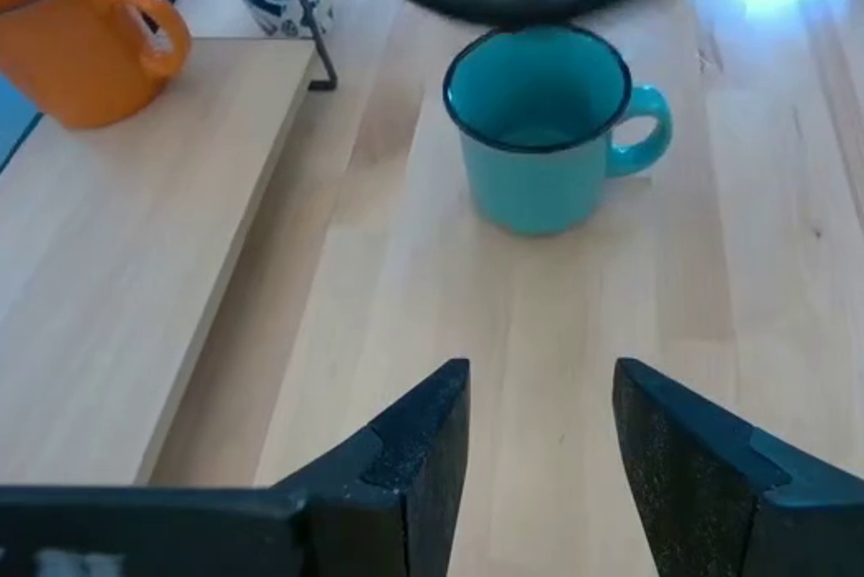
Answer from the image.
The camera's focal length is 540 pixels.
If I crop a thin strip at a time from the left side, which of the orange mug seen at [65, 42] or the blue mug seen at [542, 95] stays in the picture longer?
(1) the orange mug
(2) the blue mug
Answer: (2) the blue mug
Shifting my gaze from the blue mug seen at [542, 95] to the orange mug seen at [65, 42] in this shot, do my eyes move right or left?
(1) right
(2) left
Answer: (2) left
